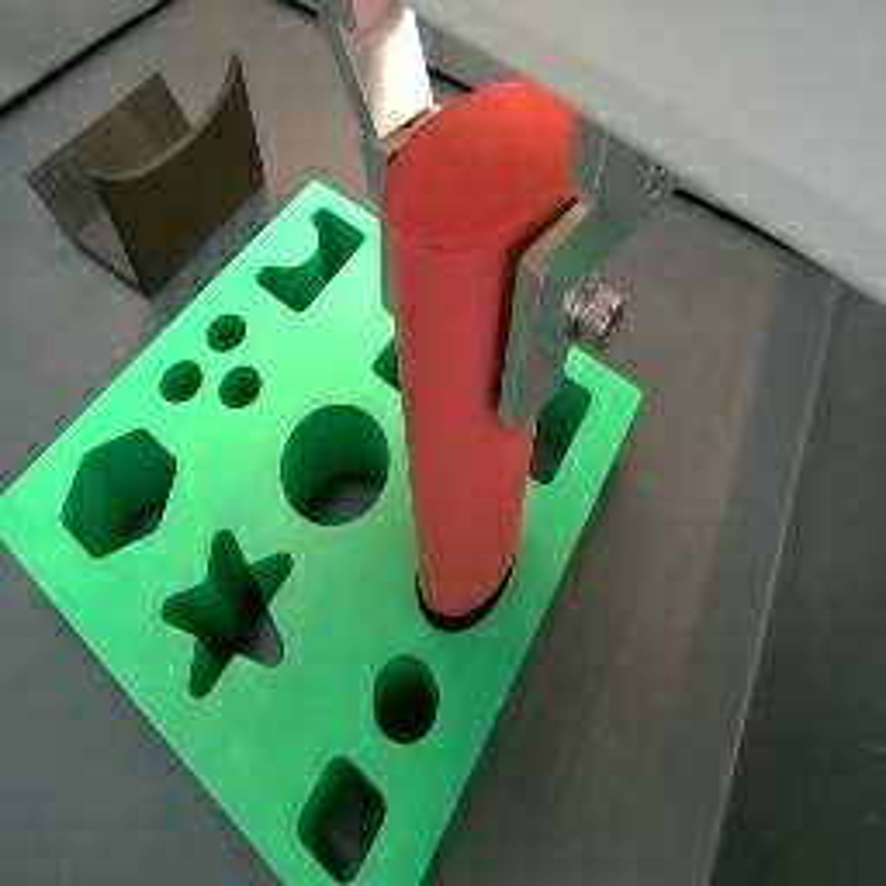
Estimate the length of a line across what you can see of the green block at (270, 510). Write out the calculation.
Real size ≈ 23.0 cm
Edges: (97, 398), (515, 670)
Apparent size = √((515 - 97)² + (670 - 398)²) = 499 px
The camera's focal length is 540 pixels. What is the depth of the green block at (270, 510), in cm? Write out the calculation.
Depth = focal length · real size / apparent size = 540 · 23.0 / 499 = 24.9 cm
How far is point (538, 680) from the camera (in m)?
0.270
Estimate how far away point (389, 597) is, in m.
0.235
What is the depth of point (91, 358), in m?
0.351
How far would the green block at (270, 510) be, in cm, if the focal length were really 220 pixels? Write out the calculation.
Depth = focal length · real size / apparent size = 220 · 23.0 / 499 = 10.1 cm
